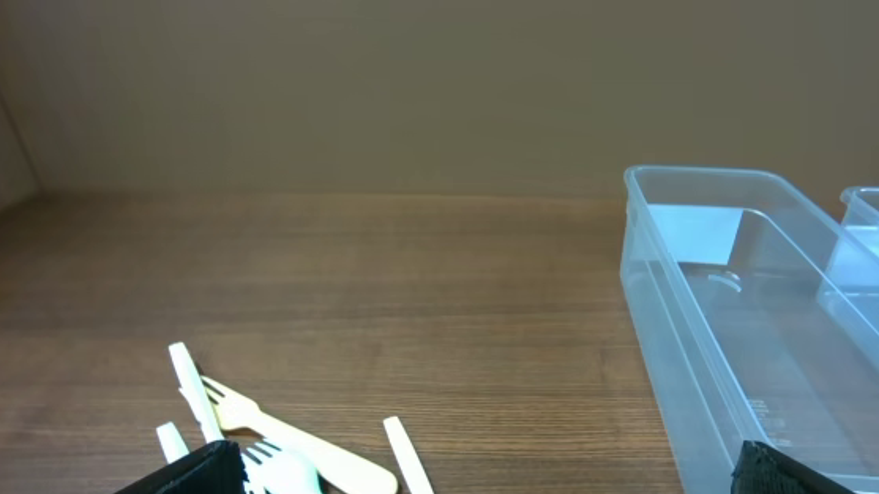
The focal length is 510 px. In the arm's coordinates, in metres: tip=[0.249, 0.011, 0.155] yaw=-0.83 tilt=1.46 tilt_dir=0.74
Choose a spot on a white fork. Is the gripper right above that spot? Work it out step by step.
White fork: at (289, 475)
Going straight down, the gripper lands: below the image
Gap right in the image: about -0.102 m
Gap up in the image: about 0.108 m
Image right, in the arm's axes = (cos(yaw), sin(yaw)) = (cos(-0.83), sin(-0.83)) = (0.675, -0.738)
Image up, in the arm's axes = (-sin(yaw), cos(yaw)) = (0.738, 0.675)
Move = gap right * image right + gap up * image up = -0.102 * (0.675, -0.738) + 0.108 * (0.738, 0.675) = (0.011, 0.148) m
New position = tip + move = (0.249, 0.011) + (0.011, 0.148) = (0.260, 0.159) m
Distance to move = sqrt(0.011^2 + 0.148^2) = 0.148 m
Lined up (within 0.02 m)? 0.148 >= 0.02, so no
